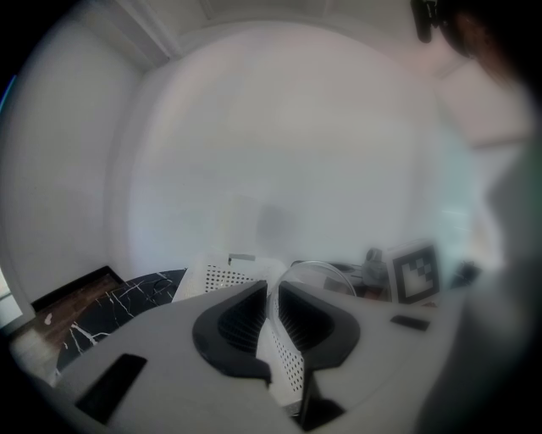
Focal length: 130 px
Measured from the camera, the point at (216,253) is 34.6 centimeters away.
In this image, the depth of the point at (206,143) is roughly 51.5 centimeters.
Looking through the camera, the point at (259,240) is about 56.9 centimeters away.
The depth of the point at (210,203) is 55.5 centimeters.
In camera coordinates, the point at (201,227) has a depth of 57.4 centimeters.
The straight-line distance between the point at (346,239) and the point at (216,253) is 55.3 centimeters.
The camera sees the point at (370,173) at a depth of 49.7 centimeters.
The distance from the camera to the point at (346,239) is 54.9 centimeters.
